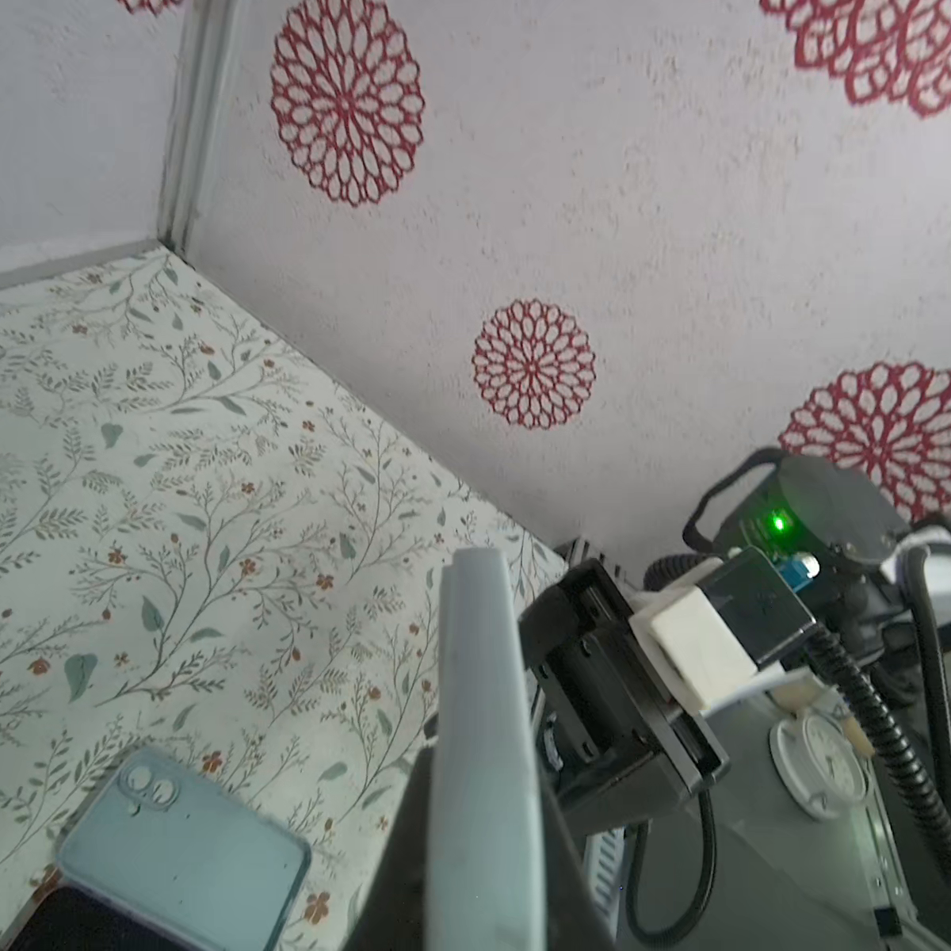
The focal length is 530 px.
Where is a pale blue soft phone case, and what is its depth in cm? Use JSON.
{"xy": [169, 849], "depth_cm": 36.0}
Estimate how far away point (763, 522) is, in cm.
24.2
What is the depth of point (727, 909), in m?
0.560
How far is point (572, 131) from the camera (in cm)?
58.1
